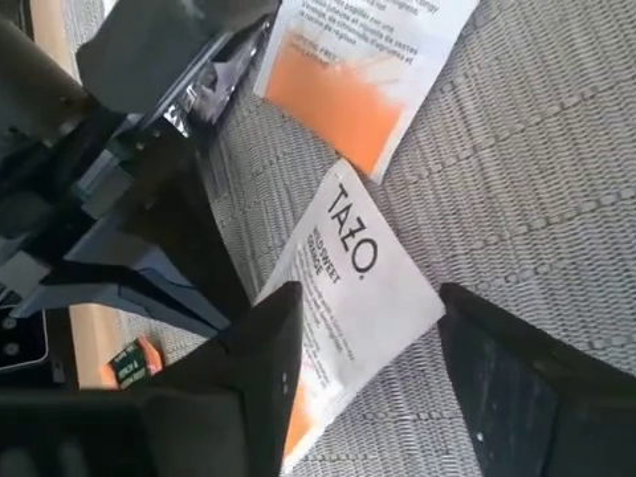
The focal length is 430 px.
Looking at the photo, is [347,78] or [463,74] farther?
[347,78]

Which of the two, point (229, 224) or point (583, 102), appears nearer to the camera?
point (583, 102)

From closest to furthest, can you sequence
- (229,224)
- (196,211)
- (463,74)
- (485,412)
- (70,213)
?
(485,412)
(463,74)
(70,213)
(196,211)
(229,224)

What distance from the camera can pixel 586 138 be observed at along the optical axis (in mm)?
93

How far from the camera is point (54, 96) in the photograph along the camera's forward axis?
12.7cm

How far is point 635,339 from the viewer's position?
8.8 cm

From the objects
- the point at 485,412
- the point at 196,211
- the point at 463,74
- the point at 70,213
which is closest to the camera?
the point at 485,412

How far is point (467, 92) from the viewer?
112mm

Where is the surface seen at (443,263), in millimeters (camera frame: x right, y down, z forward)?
(35, 7, 117)

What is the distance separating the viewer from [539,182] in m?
0.100

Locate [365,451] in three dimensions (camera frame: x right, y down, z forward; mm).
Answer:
(15, 68, 136)

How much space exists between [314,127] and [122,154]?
2.40 inches

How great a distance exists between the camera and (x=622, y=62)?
0.088 meters

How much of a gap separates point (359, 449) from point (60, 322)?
0.918 ft

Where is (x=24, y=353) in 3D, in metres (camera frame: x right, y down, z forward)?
(-0.210, 0.082, 0.312)

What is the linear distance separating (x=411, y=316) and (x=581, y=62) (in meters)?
0.075

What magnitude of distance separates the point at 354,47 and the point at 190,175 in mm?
73

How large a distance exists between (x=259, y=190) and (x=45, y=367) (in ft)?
0.846

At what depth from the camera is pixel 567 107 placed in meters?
0.096

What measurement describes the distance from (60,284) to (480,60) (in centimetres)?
14.2

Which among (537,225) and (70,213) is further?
(70,213)

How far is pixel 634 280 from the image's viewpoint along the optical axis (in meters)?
0.088

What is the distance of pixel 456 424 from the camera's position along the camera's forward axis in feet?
0.379
